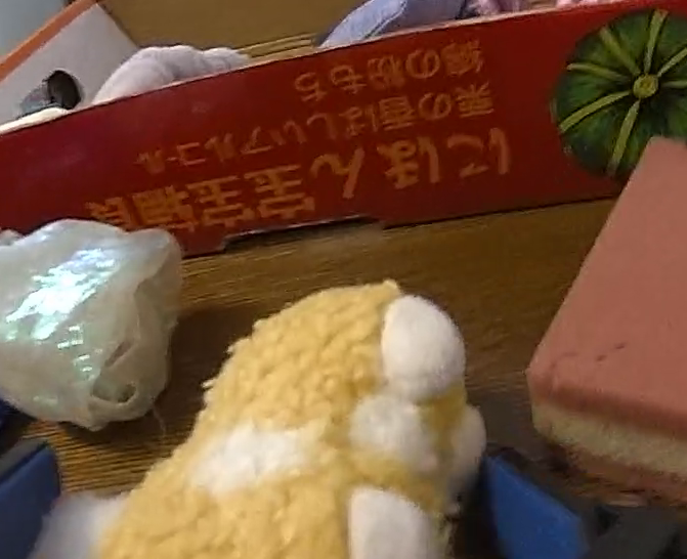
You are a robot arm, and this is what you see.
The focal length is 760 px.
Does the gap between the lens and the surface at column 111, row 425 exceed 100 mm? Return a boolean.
True
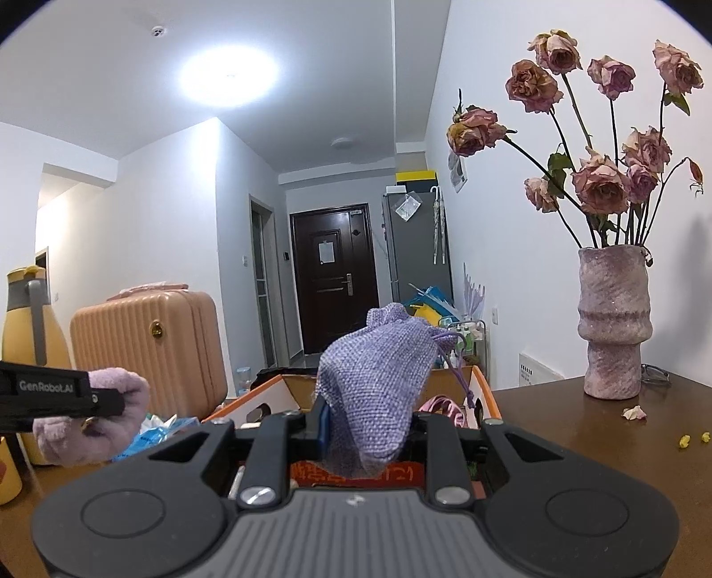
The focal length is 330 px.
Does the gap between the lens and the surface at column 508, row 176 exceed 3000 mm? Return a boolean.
False
